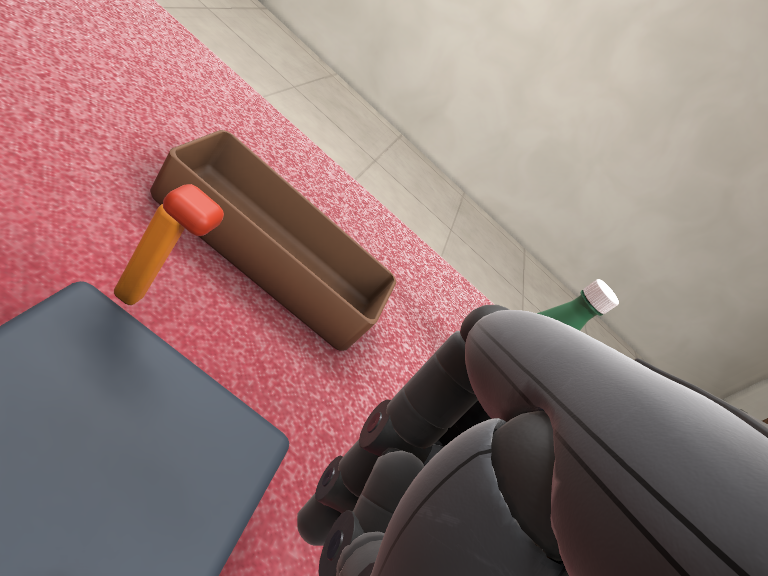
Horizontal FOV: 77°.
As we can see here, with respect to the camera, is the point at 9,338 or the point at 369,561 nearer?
the point at 369,561

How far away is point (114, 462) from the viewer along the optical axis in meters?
0.213

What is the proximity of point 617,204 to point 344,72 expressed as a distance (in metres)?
2.033

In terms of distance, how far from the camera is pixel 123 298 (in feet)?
0.889

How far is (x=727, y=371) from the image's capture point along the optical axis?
11.767 feet

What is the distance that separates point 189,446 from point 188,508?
2.9 cm

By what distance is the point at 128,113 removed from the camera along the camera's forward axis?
45.8 centimetres

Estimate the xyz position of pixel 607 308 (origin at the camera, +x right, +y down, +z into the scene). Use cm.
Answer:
(20.7, 1.9, 44.7)

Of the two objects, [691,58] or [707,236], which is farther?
[707,236]

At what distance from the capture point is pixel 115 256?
35.1 cm

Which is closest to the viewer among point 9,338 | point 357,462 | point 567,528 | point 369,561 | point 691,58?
point 567,528

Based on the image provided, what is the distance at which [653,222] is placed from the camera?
3.212m

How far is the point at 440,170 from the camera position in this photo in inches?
134.00

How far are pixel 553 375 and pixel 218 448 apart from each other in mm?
207

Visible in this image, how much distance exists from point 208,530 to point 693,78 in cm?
342.5

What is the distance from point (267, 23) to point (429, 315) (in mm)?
3074

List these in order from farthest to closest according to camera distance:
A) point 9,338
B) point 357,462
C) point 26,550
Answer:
1. point 9,338
2. point 26,550
3. point 357,462

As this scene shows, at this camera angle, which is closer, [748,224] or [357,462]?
[357,462]

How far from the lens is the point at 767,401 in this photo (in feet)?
11.172

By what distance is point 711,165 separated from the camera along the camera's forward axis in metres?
2.964

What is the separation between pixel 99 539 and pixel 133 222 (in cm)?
25.7

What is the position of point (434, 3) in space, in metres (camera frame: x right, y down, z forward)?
(0.306, -1.726, 2.925)

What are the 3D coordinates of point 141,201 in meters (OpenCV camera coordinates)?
(-0.201, -0.072, 0.400)
